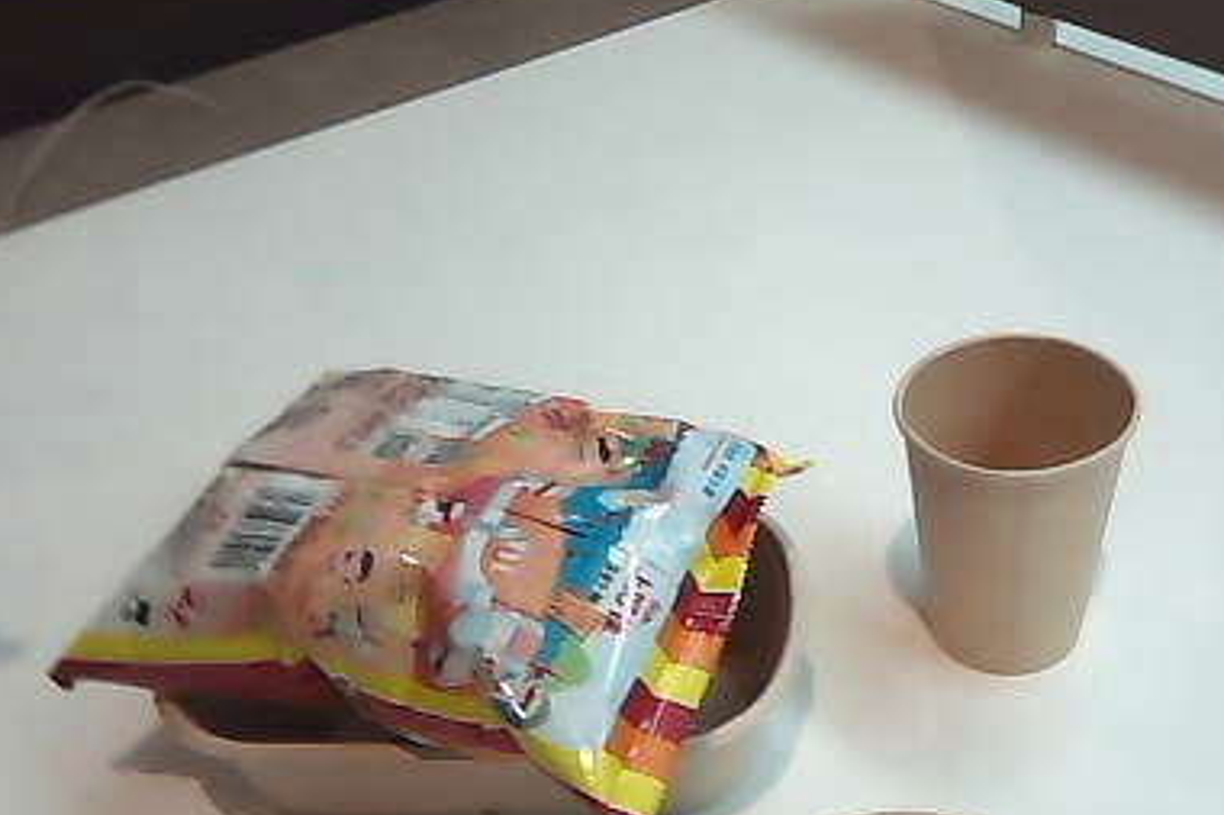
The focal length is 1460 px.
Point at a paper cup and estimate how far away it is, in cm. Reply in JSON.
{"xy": [1019, 420], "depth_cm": 47.9}
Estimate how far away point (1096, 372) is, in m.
0.462
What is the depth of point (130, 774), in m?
0.460
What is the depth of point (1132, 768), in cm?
45.2
